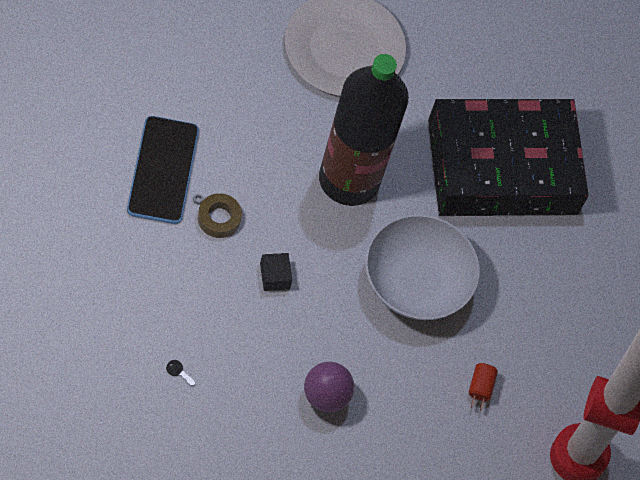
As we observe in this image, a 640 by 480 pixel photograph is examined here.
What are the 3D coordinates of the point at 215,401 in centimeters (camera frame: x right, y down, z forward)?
(-13.8, 21.3, 266.6)

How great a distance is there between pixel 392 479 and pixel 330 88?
1.925ft

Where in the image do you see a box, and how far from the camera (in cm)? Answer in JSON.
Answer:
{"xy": [507, 157], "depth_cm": 281.8}

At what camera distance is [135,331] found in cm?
269.5

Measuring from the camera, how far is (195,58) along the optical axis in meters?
2.894

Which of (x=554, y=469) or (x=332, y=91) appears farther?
(x=332, y=91)

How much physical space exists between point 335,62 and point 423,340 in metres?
0.445

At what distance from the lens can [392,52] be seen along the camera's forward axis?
2929 mm

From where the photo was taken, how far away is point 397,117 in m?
2.622

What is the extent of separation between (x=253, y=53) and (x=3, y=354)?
58.6 centimetres

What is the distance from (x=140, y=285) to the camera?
272.5 centimetres

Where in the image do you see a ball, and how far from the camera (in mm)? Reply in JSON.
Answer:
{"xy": [329, 386], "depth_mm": 2627}

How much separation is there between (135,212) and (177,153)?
0.110 meters

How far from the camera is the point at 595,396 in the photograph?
2.499 m

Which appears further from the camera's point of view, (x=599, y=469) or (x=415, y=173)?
(x=415, y=173)

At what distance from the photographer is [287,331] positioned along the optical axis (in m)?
2.724

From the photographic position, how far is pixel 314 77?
289.2 centimetres

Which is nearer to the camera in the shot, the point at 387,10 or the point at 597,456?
the point at 597,456

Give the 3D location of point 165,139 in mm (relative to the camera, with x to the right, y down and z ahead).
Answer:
(-216, -140, 2820)
